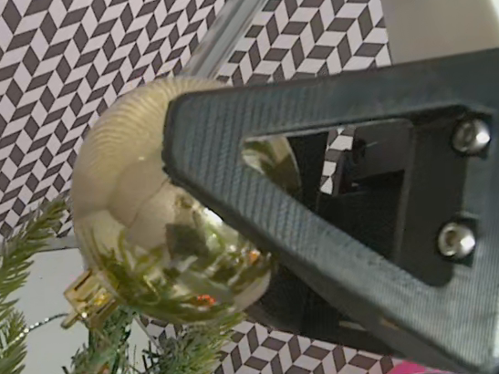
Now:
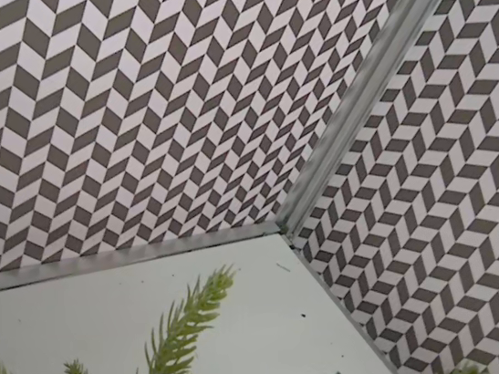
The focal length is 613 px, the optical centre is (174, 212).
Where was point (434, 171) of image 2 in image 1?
hidden
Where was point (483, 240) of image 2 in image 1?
hidden
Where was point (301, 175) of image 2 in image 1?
hidden
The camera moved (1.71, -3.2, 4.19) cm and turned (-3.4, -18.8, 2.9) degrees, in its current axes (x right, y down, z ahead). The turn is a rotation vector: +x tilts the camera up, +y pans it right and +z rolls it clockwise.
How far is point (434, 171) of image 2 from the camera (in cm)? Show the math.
In image 1: hidden, so can't triangulate
Estimated depth ≈ 76.2 cm
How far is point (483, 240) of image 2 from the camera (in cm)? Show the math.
In image 1: hidden, so can't triangulate
Estimated depth ≈ 73.0 cm
